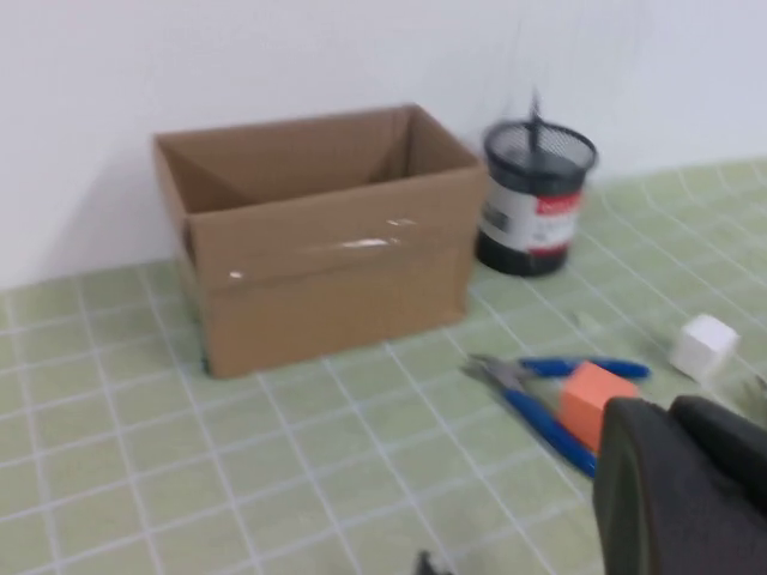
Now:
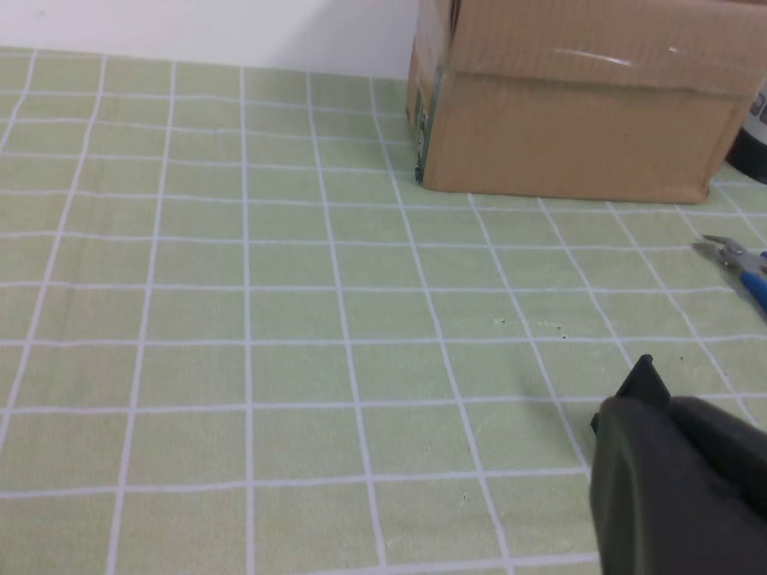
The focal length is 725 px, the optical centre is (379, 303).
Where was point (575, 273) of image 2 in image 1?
[367, 434]
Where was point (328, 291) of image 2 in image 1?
[138, 540]
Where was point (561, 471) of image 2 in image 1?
out of view
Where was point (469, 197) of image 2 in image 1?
[258, 376]
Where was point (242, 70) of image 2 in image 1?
[6, 293]
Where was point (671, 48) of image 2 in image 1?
[392, 222]
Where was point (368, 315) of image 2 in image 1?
[181, 554]
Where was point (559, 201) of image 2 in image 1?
[341, 355]
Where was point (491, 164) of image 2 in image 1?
[270, 345]
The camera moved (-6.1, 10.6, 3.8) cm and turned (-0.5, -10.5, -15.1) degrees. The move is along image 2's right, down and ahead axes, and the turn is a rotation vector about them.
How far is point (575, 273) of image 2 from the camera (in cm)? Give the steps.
Same point in image 1: (367, 434)
Lens distortion: small
Without the rotation = (367, 434) rotated by (0.5, 10.5, 15.1) degrees = (466, 439)
Shift in y = 439 - 273 = 166 px
Pixels from centre = 439 - 303 = 136 px
Depth = (focal length · move down - pixels from centre · move ahead) / shift = (725 · 10.6 - 136 · 3.8) / 166 = (7685 - 516.8) / 166 = 7168.2 / 166 = 43.2 cm
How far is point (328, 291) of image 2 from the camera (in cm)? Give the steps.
Same point in image 1: (138, 540)
Lens distortion: small
Without the rotation = (138, 540) rotated by (0.5, 10.5, 15.1) degrees = (229, 471)
Shift in y = 471 - 291 = 180 px
Pixels from centre = 471 - 303 = 168 px
Depth = (focal length · move down - pixels from centre · move ahead) / shift = (725 · 10.6 - 168 · 3.8) / 180 = (7685 - 638.4) / 180 = 7046.6 / 180 = 39.1 cm
